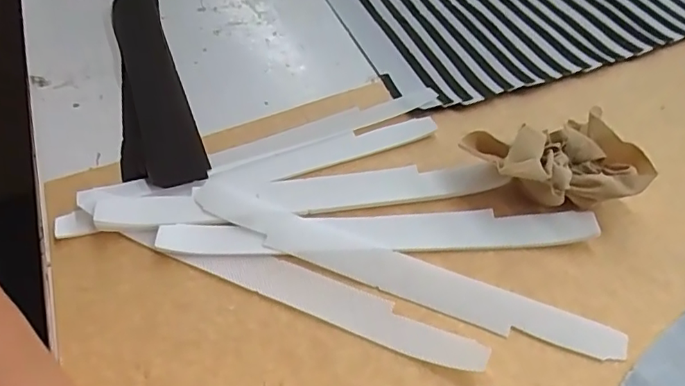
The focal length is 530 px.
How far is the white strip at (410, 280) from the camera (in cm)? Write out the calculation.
Endpoints: (192, 193), (625, 356)
Real size ≈ 27.0 cm
Size in pixels = √((625 - 192)² + (356 - 193)²) = 463 px
Depth = focal length · real size / size in pixels = 530 · 27.0 / 463 = 30.9 cm
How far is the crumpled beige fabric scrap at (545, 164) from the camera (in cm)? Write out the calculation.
Endpoints: (459, 144), (657, 174)
Real size ≈ 12.5 cm
Size in pixels = √((657 - 459)² + (174 - 144)²) = 200 px
Depth = focal length · real size / size in pixels = 530 · 12.5 / 200 = 33.1 cm
